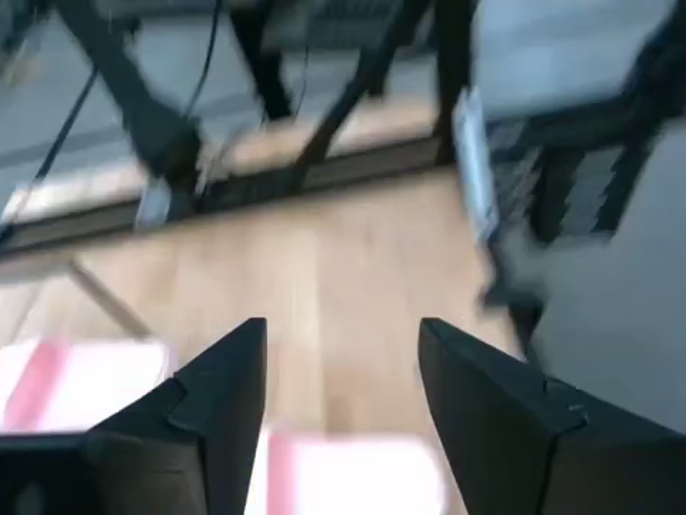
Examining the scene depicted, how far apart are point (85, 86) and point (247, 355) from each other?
11.714ft

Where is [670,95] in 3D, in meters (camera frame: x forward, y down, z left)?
(0.556, -0.184, -0.371)

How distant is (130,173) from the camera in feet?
2.465

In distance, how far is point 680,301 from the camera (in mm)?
1320

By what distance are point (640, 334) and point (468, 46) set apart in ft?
3.701

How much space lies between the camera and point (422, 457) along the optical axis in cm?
37.1

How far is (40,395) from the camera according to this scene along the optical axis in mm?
414

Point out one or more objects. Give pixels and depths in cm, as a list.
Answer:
- pink slide (352, 472): 37.4 cm

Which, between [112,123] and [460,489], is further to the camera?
[112,123]

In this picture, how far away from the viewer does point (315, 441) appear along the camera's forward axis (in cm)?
39.9

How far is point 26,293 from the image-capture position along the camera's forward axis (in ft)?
2.064

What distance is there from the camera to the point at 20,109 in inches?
115.80

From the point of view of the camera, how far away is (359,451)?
0.384 meters

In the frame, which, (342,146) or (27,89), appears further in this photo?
(27,89)

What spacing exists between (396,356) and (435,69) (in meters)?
0.302

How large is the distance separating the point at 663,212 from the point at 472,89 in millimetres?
1304

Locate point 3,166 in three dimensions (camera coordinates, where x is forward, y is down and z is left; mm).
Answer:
(2622, -550, 2053)
